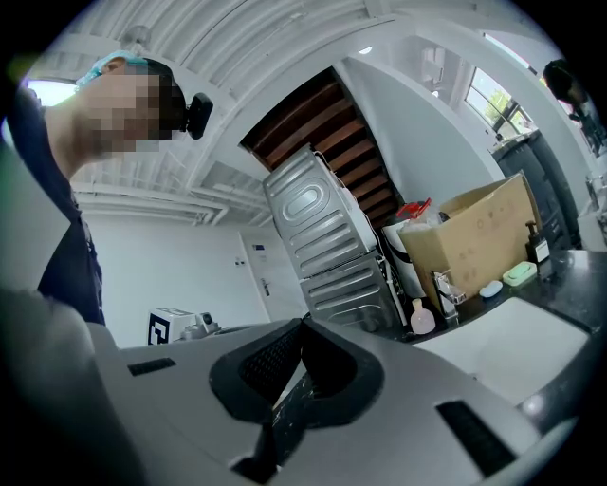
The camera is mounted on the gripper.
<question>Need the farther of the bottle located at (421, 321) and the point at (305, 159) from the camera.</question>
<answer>the point at (305, 159)</answer>
